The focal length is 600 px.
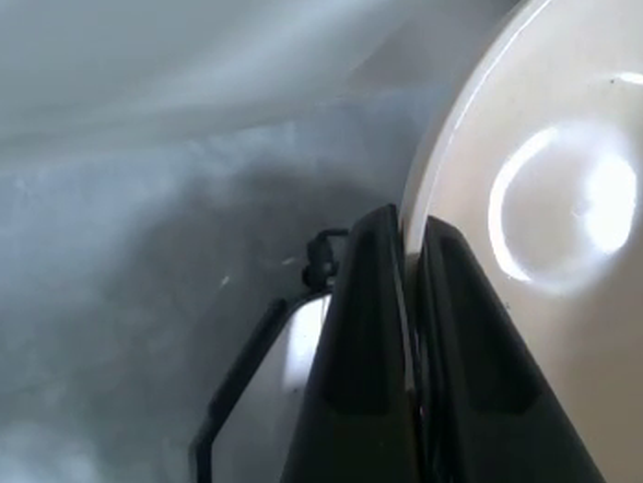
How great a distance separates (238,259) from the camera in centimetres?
73.3

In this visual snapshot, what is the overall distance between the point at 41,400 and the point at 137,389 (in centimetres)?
10.0

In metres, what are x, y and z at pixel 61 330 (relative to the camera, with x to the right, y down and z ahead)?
(-0.283, 0.099, 0.670)

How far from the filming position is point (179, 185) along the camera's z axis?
2.318 ft

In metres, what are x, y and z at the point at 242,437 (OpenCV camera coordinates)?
(-0.067, 0.170, 0.515)

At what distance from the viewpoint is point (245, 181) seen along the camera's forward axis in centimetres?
73.1

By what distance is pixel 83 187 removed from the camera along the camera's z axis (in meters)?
0.671

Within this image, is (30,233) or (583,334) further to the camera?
(30,233)

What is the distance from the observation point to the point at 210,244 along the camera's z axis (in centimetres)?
72.2

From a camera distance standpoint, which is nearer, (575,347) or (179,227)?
(575,347)

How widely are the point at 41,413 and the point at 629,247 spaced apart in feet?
2.177

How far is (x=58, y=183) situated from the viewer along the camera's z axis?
66.1cm

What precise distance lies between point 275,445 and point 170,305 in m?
0.256

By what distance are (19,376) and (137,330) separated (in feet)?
0.421

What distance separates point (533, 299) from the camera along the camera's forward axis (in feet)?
0.555

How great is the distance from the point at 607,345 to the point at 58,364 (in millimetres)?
633

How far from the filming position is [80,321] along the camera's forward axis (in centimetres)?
67.6

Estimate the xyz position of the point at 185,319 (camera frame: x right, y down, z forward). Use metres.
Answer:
(-0.158, 0.093, 0.715)

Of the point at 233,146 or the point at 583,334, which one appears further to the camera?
the point at 233,146

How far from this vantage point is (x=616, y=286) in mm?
171

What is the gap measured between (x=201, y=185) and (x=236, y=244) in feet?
0.265
